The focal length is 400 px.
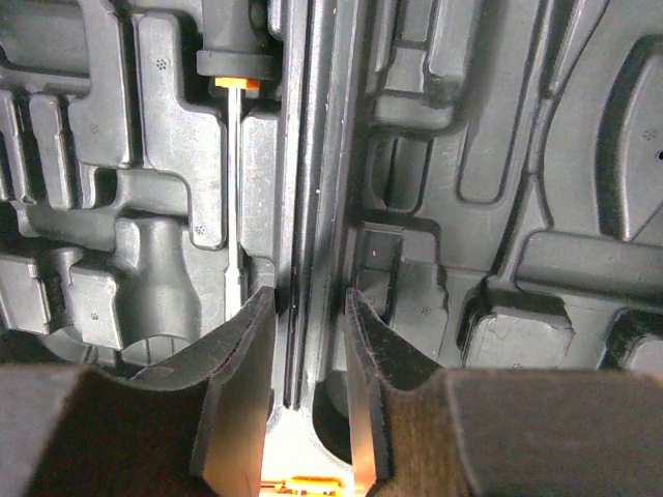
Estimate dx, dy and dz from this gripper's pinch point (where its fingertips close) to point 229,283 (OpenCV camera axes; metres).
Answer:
(-0.032, -0.005, 0.008)

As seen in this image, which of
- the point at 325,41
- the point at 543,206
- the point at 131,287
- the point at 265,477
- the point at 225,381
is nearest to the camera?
the point at 225,381

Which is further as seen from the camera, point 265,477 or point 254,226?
point 265,477

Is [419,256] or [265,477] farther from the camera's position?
[265,477]

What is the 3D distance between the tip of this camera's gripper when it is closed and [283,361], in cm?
2.7

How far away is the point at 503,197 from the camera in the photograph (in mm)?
138

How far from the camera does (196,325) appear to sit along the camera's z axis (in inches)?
7.10

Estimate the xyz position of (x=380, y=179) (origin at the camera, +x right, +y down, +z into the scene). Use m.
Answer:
(0.018, -0.023, 0.142)

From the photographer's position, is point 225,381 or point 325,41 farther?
point 325,41

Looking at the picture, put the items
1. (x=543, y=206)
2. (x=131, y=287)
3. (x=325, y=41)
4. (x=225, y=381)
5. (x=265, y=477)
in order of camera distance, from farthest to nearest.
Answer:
(x=265, y=477), (x=131, y=287), (x=543, y=206), (x=325, y=41), (x=225, y=381)

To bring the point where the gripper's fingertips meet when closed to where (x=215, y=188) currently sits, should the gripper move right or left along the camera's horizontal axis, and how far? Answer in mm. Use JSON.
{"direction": "left", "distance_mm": 34}

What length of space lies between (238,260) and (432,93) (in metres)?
0.091

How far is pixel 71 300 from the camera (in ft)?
0.566

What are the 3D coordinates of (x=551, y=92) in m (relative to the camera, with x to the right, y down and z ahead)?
(0.070, -0.048, 0.125)

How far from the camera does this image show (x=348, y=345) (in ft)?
0.412

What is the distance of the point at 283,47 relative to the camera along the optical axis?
0.412ft

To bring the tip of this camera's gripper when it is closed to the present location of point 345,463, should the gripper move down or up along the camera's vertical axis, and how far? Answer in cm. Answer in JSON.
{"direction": "down", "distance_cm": 7.1}

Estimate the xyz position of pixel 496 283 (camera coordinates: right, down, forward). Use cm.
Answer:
(6.2, 1.4, 14.8)

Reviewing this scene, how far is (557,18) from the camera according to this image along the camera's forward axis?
0.380 feet

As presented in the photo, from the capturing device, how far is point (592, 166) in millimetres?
129

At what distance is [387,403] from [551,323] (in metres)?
0.110

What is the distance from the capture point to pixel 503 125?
13.0 centimetres

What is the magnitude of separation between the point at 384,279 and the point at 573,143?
0.076 metres

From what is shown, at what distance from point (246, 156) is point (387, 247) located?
5.8 centimetres

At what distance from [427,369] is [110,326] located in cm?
15.0

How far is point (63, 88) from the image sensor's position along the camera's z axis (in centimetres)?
14.4
